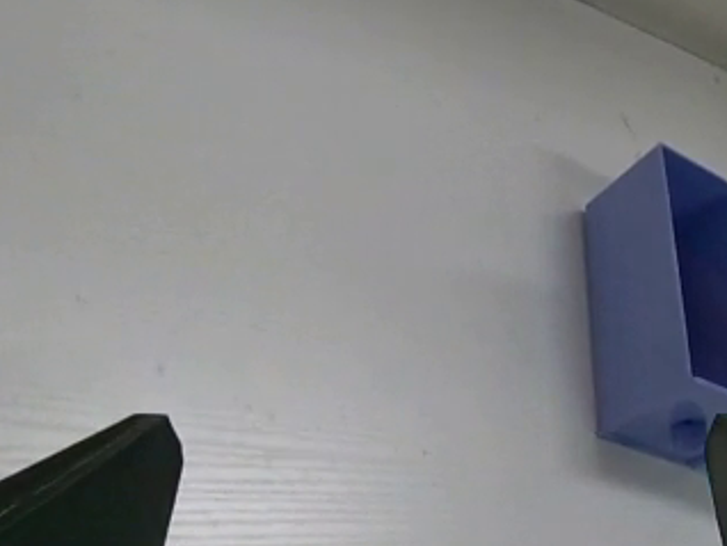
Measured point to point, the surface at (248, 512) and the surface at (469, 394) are 137 millimetres apart.
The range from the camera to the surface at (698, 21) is 778 millimetres.
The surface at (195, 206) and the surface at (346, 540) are 164 millimetres apart.
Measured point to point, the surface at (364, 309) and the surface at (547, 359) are 115 millimetres apart.
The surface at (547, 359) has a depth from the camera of 486 millimetres.
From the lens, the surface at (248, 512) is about 357 millimetres away.
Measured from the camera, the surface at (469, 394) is 444 millimetres away.
